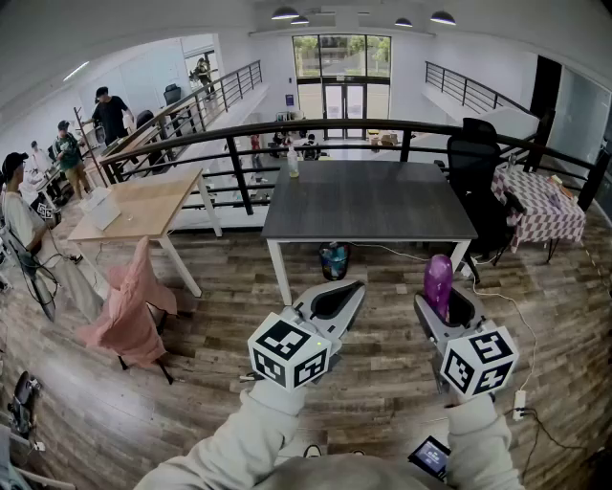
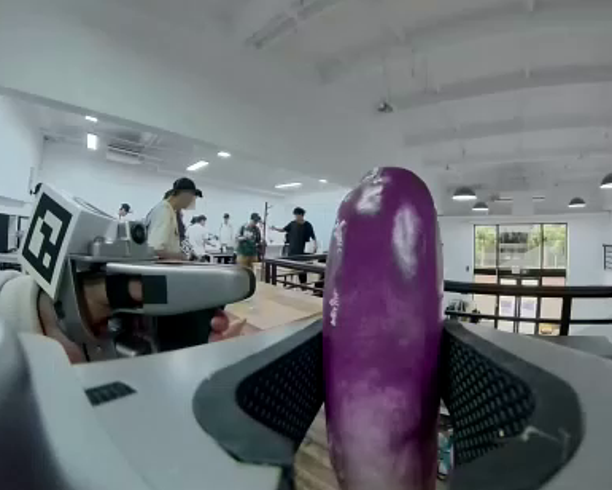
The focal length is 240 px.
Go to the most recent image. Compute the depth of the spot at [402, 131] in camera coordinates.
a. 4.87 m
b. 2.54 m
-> a
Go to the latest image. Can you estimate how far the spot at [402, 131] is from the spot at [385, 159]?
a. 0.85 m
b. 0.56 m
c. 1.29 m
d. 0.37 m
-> a
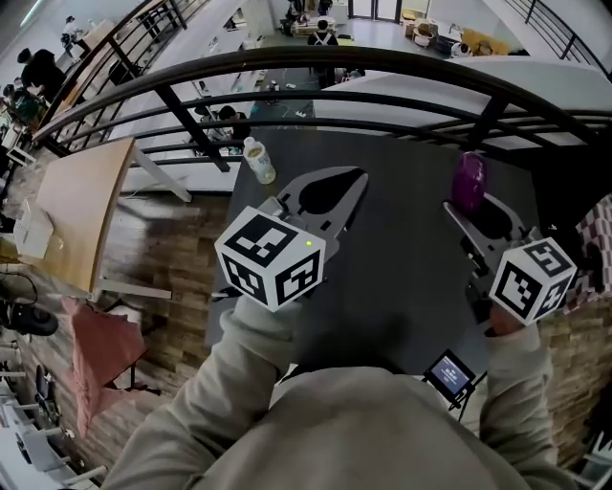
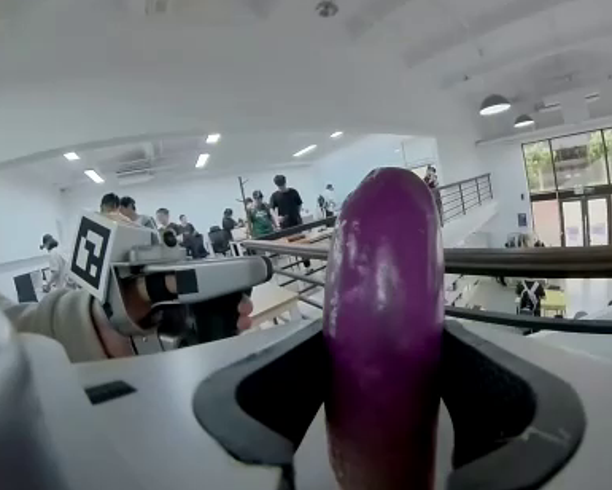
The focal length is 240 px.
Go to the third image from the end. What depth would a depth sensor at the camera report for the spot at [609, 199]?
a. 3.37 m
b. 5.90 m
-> a
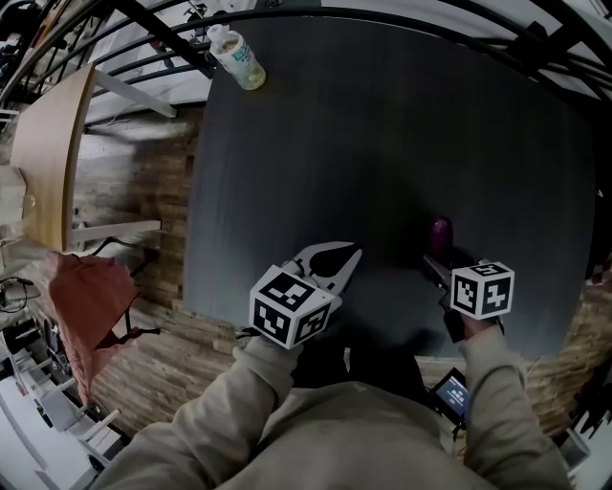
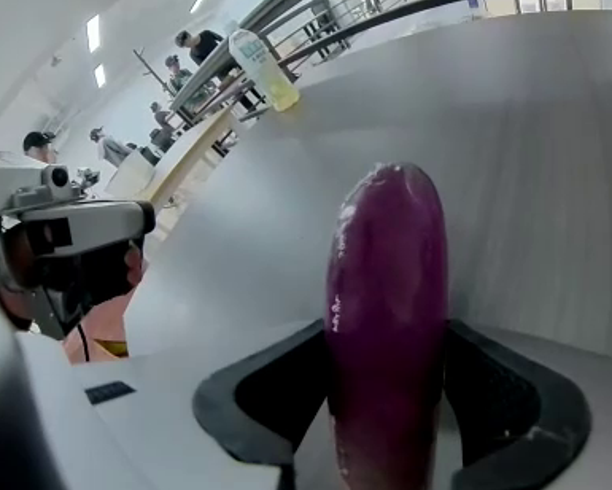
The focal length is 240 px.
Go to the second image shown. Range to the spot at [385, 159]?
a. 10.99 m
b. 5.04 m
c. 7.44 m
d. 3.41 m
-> b
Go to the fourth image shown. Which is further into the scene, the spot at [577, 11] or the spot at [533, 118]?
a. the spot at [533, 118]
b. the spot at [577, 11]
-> a
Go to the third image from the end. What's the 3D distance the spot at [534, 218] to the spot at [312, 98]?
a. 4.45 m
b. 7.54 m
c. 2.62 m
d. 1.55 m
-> b
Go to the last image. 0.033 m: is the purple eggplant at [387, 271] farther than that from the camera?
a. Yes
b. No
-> a
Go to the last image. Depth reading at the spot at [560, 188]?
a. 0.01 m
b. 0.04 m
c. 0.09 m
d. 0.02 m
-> c
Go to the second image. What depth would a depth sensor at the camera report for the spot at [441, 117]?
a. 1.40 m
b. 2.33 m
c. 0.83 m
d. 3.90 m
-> d
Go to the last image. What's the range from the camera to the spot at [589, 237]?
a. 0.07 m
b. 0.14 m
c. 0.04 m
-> a
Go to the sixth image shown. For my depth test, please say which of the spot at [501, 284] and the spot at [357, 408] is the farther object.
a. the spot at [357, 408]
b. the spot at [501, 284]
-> b
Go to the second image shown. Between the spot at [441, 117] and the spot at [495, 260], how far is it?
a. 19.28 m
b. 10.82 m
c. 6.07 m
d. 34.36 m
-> c
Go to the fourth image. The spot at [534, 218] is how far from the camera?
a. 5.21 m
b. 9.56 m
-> a
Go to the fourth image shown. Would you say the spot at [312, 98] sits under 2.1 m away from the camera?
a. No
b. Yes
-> a
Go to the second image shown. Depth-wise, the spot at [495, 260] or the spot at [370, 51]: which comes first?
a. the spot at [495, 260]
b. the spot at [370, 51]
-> b
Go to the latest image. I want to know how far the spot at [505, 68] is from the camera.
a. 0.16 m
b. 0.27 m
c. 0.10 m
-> a
